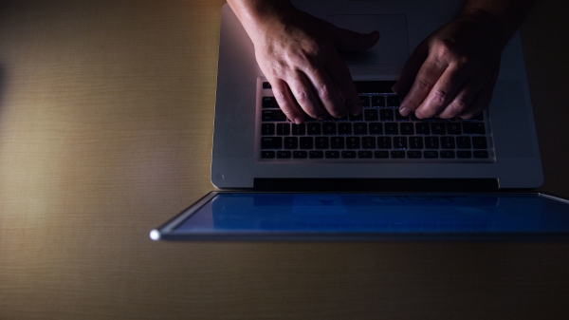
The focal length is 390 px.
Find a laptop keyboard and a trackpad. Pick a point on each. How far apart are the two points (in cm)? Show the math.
Laptop keyboard: at (371, 134), depth ≈ 44.4 cm
Trackpad: at (386, 42), depth ≈ 48.1 cm
Offset across the image ≈ 12.0 cm
Depth offset = 48.1 - 44.4 = 3.7 cm
Distance = √(offset across the image² + depth offset²) = √(12.0² + 3.7²) = 12.6 cm
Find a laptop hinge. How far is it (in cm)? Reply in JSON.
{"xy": [375, 184], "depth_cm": 43.8}
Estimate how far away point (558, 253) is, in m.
0.433
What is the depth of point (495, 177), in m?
0.434
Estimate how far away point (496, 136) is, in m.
0.443
